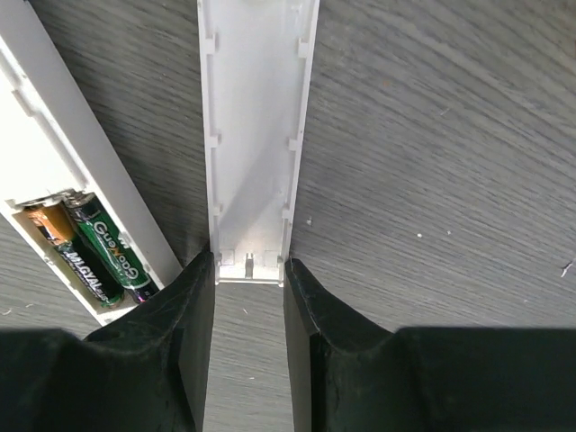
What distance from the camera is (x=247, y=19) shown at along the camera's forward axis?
3.82 inches

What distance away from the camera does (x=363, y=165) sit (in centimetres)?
13.1

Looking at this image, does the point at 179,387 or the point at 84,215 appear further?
the point at 84,215

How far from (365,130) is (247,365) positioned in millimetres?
138

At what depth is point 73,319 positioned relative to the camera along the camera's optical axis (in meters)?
0.162

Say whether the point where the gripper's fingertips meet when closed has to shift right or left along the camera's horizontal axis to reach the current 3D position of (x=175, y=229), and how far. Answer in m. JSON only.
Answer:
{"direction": "left", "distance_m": 0.026}

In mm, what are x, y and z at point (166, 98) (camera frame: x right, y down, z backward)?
(-34, -33, -107)

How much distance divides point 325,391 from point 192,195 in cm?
8.5

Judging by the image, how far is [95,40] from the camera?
0.095 m

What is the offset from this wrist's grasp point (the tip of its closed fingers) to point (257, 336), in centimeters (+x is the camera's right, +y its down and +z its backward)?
(0.0, 4.0, -3.7)

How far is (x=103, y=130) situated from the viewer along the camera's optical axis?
0.110 metres

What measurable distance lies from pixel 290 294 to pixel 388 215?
2.14 inches

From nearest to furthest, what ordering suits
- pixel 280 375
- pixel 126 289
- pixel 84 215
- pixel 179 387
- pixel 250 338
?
pixel 179 387, pixel 84 215, pixel 126 289, pixel 250 338, pixel 280 375

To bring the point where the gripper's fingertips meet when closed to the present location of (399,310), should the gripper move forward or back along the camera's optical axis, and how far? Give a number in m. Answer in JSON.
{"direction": "forward", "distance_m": 0.037}

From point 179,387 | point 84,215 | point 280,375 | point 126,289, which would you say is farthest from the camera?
point 280,375

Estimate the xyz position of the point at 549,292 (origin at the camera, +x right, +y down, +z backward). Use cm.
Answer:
(12.3, 3.6, -19.2)

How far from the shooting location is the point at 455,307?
19.0 centimetres

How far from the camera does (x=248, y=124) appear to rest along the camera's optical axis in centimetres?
11.4

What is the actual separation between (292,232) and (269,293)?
36 mm

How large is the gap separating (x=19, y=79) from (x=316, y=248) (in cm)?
10.9

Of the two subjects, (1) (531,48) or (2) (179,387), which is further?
(1) (531,48)

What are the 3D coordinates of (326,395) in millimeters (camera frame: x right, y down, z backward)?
(6, 28, -62)

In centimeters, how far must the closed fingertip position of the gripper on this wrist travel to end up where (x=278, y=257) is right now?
1.1

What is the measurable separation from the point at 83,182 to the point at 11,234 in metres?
0.060

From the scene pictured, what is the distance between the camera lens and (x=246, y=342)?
0.616 ft

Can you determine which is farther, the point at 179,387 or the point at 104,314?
the point at 104,314

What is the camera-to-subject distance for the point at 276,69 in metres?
0.106
